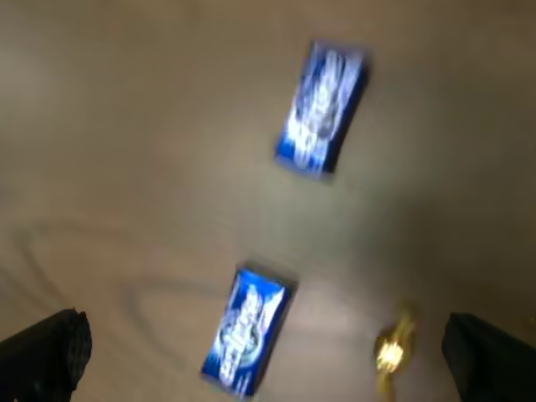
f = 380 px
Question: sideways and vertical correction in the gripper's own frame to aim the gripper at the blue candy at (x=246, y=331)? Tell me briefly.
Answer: You'd move 0.018 meters left and 0.118 meters down.

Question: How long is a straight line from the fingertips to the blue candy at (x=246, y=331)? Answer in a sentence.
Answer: The Euclidean distance from the gripper fingertips to the blue candy at (x=246, y=331) is 0.156 meters.

